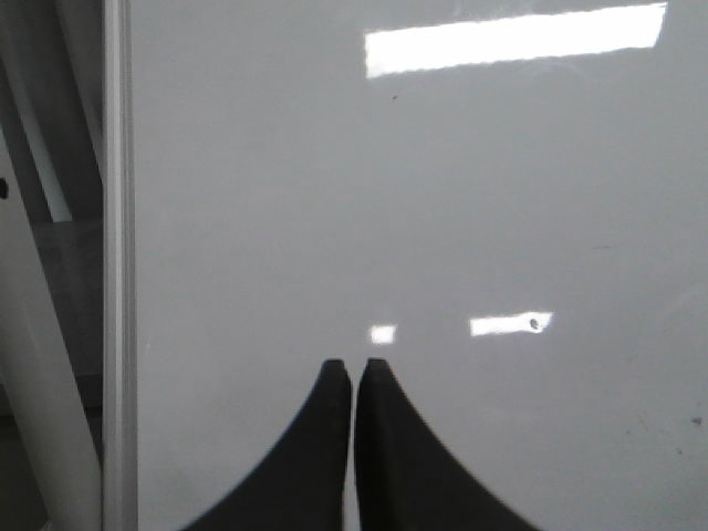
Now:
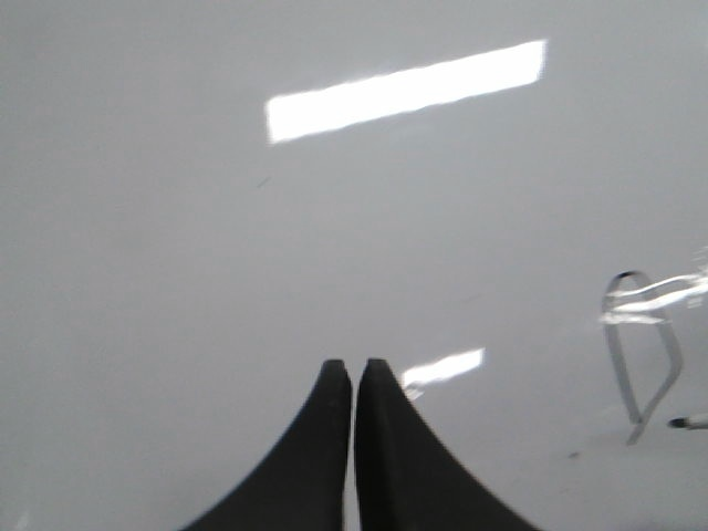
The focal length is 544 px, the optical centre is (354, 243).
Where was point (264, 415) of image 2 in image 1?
[357, 334]
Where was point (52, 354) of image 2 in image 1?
[167, 243]
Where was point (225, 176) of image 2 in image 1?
[345, 95]
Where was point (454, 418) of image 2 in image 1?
[545, 371]
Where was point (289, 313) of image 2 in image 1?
[392, 240]
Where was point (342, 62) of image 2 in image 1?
out of view
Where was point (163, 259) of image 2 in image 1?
[277, 169]
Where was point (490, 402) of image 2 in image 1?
[586, 361]
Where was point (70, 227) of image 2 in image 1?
[194, 125]
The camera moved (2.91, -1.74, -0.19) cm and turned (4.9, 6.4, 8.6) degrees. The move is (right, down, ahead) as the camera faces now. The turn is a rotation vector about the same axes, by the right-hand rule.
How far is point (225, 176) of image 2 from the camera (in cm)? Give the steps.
Match in image 1: (345, 95)
Lens distortion: small
With the camera's turn undone = (345, 95) rotated by (-4.9, -6.4, -8.6) degrees = (266, 150)
Parallax in x = 266 - 225 = 41 px
Pixels from centre = 266 - 354 = -88 px
Depth = (focal length × move right - pixels from centre × move ahead) / parallax = (544 × 2.91 - (-88) × (-0.19)) / 41 = (1583.04 - 16.72) / 41 = 1566.32 / 41 = 38.2 cm
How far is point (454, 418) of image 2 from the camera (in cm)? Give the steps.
Match in image 1: (545, 371)
Lens distortion: small
With the camera's turn undone = (545, 371) rotated by (-4.9, -6.4, -8.6) degrees = (503, 390)
Parallax in x = 503 - 454 = 49 px
Pixels from centre = 503 - 354 = 149 px
Depth = (focal length × move right - pixels from centre × move ahead) / parallax = (544 × 2.91 - 149 × (-0.19)) / 49 = (1583.04 - (-28.31)) / 49 = 1611.35 / 49 = 32.9 cm
